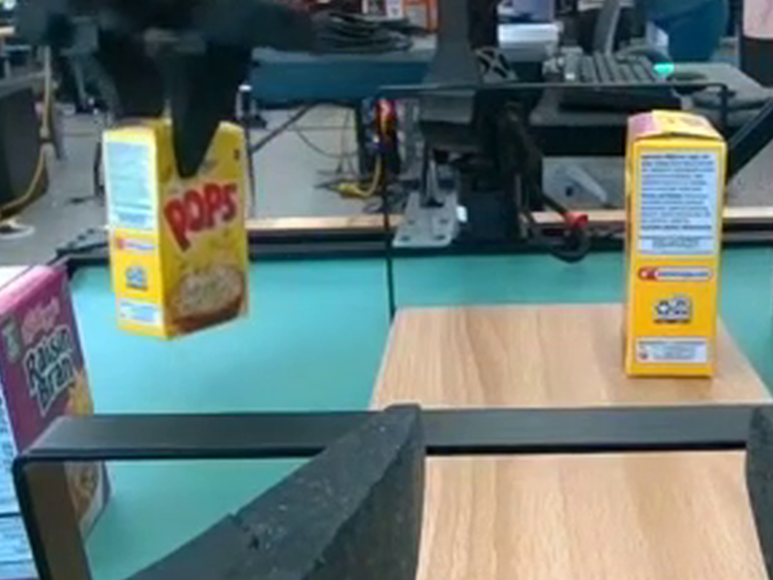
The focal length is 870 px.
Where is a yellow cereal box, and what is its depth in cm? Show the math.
Pixel: (175, 216)
Edges: (108, 229), (245, 229)
Size in the image = 245 - 108 = 137 px
Actual size: about 8.2 cm
Depth = focal length * actual size / size in the image = 870 * 8.2 / 137 = 52.1 cm
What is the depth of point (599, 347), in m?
0.485
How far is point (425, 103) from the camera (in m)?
0.710
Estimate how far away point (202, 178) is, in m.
0.521
